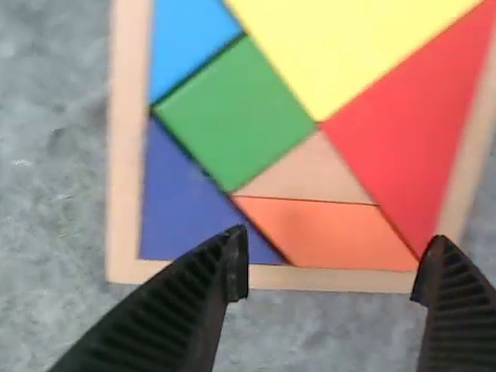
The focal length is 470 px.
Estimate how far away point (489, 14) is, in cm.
16.5
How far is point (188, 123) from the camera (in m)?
0.16
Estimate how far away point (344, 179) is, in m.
0.18
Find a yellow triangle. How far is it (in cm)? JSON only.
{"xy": [333, 15], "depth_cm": 15.5}
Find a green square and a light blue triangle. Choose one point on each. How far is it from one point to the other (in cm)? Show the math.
Green square: pixel (233, 114), depth ≈ 16.1 cm
Light blue triangle: pixel (194, 25), depth ≈ 14.9 cm
Offset in the image plane ≈ 2.9 cm
Depth offset = 16.1 - 14.9 = 1.2 cm
Straight-line distance = √(offset in the image plane² + depth offset²) = √(2.9² + 1.2²) = 3.1 cm
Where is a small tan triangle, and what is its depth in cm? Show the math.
Location: (312, 172)
Edge pixels: (303, 199), (307, 138)
Span in the image = √((307 - 303)² + (199 - 138)²) = 61 px
Real span ≈ 2.3 cm
Distance from the camera = focal length · real span / span in the image = 470 · 2.3 / 61 = 17.7 cm
